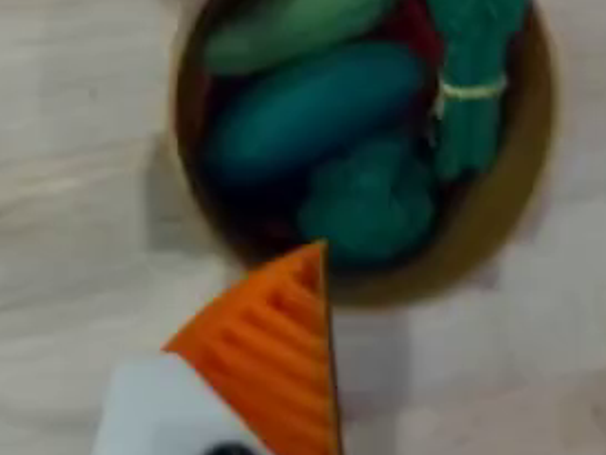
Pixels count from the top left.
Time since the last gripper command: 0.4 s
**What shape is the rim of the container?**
Round

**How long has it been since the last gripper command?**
It has been 0.4 s since the last gripper command.

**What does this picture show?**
A blurry view from above of a round container holding green and blue-green items on a pale surface, with an orange ribbed gripper finger reaching in from below.

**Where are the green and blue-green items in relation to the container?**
Inside the container

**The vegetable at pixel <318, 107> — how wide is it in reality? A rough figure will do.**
The vegetable at pixel <318, 107> is approximately 36 mm in width.

